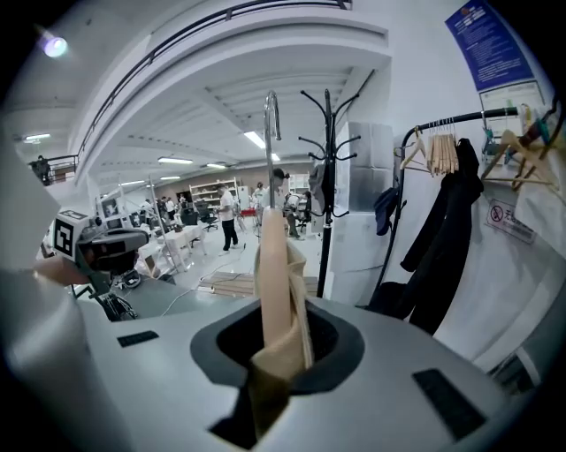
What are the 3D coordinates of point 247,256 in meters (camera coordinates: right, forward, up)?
(-0.792, 2.886, -0.654)

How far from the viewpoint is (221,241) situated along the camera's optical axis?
148.58 inches

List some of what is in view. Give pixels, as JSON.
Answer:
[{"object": "fabric", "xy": [284, 348]}]

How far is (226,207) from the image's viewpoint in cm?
288.4

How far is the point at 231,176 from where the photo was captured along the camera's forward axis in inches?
198.71

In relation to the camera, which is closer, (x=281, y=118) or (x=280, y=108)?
(x=280, y=108)

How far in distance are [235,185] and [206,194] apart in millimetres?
1459

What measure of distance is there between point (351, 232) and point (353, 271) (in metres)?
0.38

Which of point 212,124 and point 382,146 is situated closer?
point 382,146

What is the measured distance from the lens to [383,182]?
32.87 inches

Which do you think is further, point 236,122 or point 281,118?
point 281,118

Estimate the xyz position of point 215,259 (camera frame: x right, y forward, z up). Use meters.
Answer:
(-1.544, 2.833, -0.733)

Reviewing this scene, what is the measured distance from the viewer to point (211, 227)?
5224 mm

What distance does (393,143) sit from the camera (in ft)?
2.39

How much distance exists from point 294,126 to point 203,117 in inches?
80.27

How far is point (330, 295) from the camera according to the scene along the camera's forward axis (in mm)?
1200

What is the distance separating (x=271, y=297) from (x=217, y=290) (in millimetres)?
2122

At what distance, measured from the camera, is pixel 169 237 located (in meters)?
2.19
